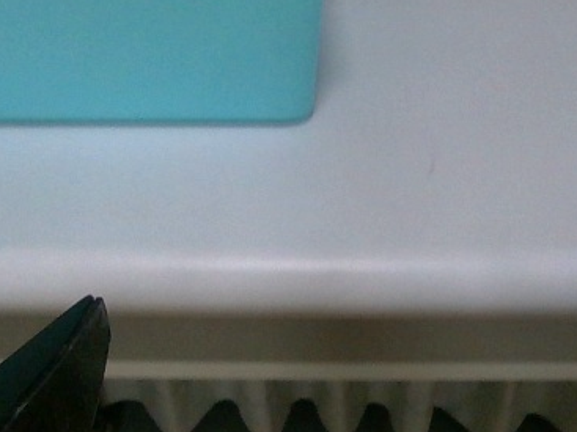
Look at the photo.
Query: Which lies at the greater depth: the point at x=546, y=120 or the point at x=264, y=33?
Result: the point at x=546, y=120
Query: Give the depth of the point at x=90, y=291 relative to the camera. No need to be exact.
Result: around 24 cm
Query: From where this photo was taken, how far away is the point at x=348, y=201? No need to be exact.
Result: around 27 cm
Query: At what distance from the camera does the point at x=552, y=205 appear? No need to be exact.
Result: around 27 cm
Query: Taking depth into account, what's the distance between the point at x=264, y=33 and the point at x=433, y=205? No need to be exact.
Result: around 11 cm
Query: how far is the point at x=348, y=201 from the point at x=546, y=120 in real life
No need to be exact.
Result: around 14 cm
Query: i need the depth for the point at x=433, y=205
No need to be exact.
Result: around 27 cm
Query: How far back from the lens is the point at x=148, y=77? No need to be exact.
Result: around 30 cm
